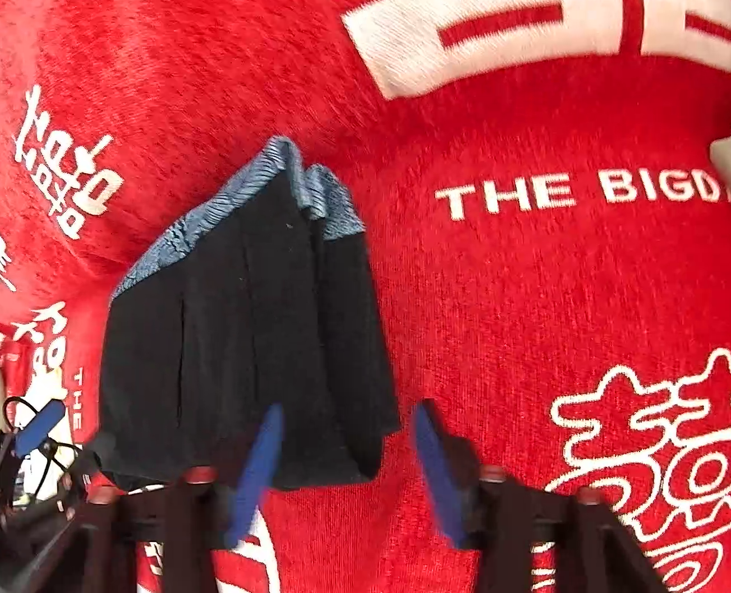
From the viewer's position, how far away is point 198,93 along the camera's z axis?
0.553ft

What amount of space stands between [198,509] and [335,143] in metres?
0.230

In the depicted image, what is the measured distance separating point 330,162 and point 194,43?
0.448ft

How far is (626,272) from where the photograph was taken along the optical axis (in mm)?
170

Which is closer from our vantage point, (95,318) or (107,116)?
(107,116)

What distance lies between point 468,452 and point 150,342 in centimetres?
24.3

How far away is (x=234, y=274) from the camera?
19.4 centimetres

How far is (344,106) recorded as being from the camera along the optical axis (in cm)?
19.4

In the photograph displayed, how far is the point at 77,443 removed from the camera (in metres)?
0.383

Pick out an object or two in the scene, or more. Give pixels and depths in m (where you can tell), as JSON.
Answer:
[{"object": "pants", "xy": [242, 343]}, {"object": "red blanket", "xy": [522, 304], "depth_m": 0.194}]

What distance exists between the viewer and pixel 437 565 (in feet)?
0.537

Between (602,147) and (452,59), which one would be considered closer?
(452,59)

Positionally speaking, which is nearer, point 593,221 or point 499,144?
point 593,221

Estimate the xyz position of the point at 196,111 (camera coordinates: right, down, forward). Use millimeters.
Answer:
(-105, -121, 180)

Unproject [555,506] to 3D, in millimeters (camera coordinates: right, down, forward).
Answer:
(49, 51, 66)

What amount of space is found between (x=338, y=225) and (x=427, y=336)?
0.280ft

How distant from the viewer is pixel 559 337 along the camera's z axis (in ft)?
0.586

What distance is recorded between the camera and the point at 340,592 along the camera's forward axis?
0.589 feet
